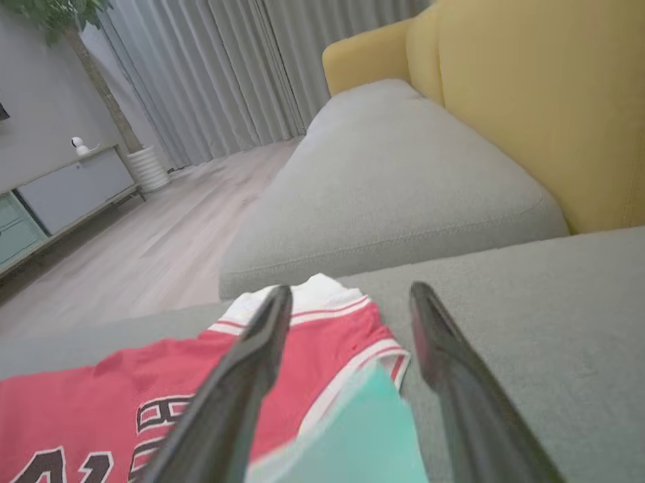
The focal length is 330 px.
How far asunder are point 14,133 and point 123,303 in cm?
181.0

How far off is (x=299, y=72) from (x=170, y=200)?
5.585 ft

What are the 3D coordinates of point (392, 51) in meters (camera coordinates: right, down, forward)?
(0.480, -1.293, 2.313)

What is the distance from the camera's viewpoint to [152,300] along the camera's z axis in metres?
1.289

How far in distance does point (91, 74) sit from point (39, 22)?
43.7 cm

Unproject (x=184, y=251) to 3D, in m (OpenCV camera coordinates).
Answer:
(-0.661, 0.050, 1.643)

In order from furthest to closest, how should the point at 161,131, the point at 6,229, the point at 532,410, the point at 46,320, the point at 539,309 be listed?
the point at 161,131 → the point at 6,229 → the point at 46,320 → the point at 539,309 → the point at 532,410

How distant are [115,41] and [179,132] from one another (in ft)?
3.106

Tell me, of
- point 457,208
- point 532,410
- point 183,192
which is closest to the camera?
point 532,410

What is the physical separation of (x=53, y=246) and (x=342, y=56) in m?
2.420

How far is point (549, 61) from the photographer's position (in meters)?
0.475

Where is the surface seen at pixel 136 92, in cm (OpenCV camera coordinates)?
(-188.4, -151.0, 358.0)

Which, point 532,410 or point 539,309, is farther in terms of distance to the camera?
point 539,309

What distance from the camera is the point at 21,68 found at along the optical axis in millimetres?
2427

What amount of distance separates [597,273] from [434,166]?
375 millimetres

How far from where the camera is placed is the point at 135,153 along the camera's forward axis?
298.9 centimetres

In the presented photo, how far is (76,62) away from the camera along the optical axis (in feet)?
9.492

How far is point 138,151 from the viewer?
10.327 ft

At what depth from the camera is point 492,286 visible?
267 mm

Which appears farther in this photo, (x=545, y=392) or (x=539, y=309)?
(x=539, y=309)

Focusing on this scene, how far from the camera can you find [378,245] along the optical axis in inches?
18.73

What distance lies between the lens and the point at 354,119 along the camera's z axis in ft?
3.848
